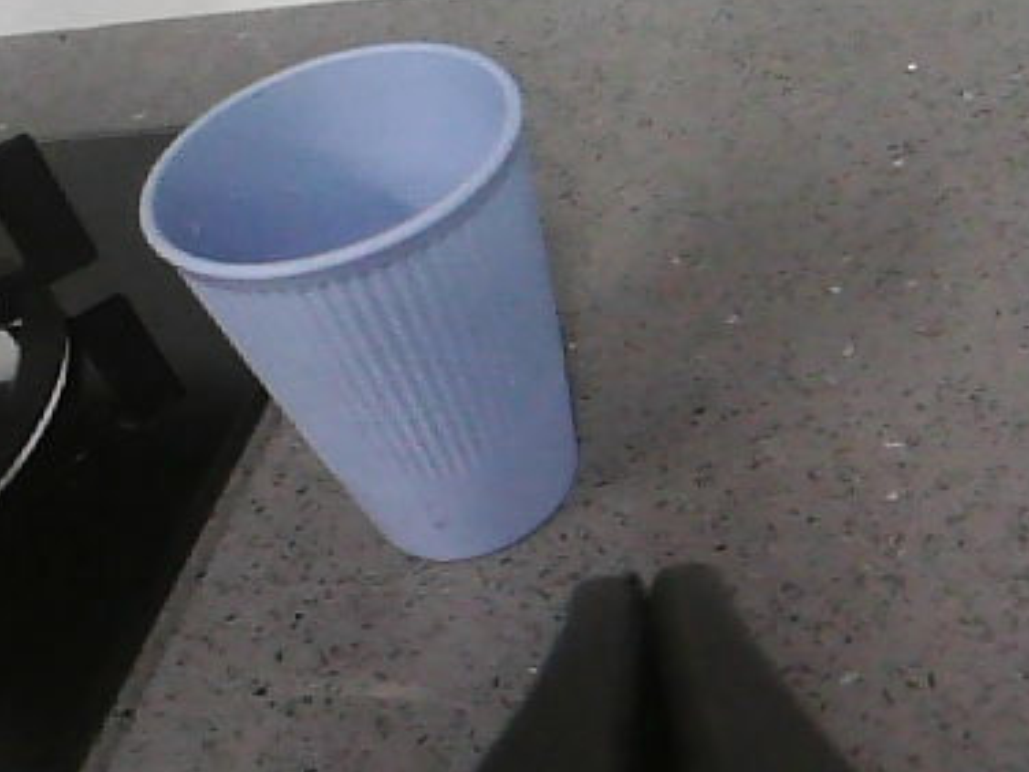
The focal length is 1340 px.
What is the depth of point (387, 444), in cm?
29.4
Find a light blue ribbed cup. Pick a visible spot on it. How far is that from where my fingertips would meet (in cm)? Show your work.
Where the fingertips would meet: pixel (664, 672), depth ≈ 11.7 cm
Light blue ribbed cup: pixel (346, 212), depth ≈ 32.8 cm
Forward = object depth - fingertip depth = 32.8 - 11.7 = 21.1 cm
Right of the fingertips ≈ -7.6 cm
Down from the fingertips ≈ -5.5 cm
Straight-line distance = √(forward² + right² + down²) = √(21.1² + (-7.6)² + (-5.5)²) = 23.1 cm
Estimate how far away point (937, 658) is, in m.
0.286
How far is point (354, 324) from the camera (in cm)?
26.5
